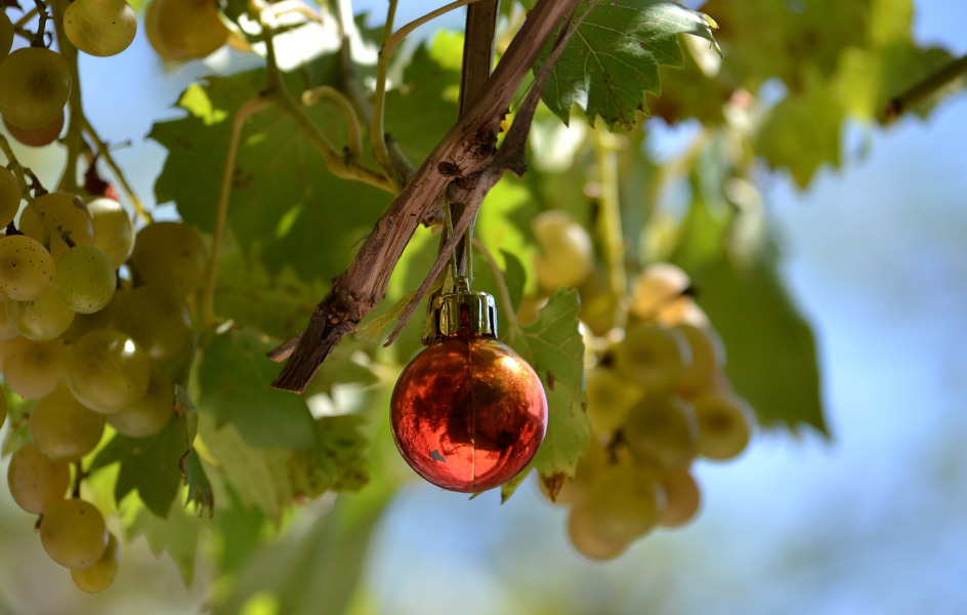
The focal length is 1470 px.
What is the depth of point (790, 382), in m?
0.565
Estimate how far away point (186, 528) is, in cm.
38.2
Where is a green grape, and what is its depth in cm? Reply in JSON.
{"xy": [108, 370], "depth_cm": 30.7}
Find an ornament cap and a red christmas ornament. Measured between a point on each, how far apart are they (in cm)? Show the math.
Ornament cap: at (465, 313), depth ≈ 27.7 cm
Red christmas ornament: at (468, 401), depth ≈ 26.6 cm
Gap across the image ≈ 1.6 cm
Depth gap = 27.7 - 26.6 = 1.1 cm
Distance = √(gap across the image² + depth gap²) = √(1.6² + 1.1²) = 1.9 cm
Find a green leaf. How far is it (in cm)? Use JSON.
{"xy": [267, 177], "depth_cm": 38.0}
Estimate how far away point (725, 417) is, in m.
0.454
